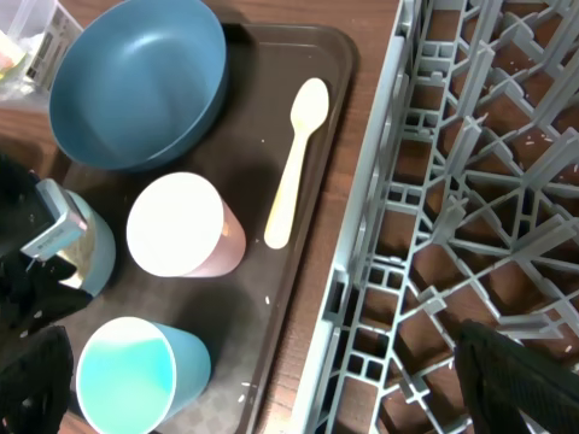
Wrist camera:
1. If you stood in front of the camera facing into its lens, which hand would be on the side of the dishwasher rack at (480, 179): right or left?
Left
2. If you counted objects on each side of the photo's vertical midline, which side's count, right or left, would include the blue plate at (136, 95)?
Left
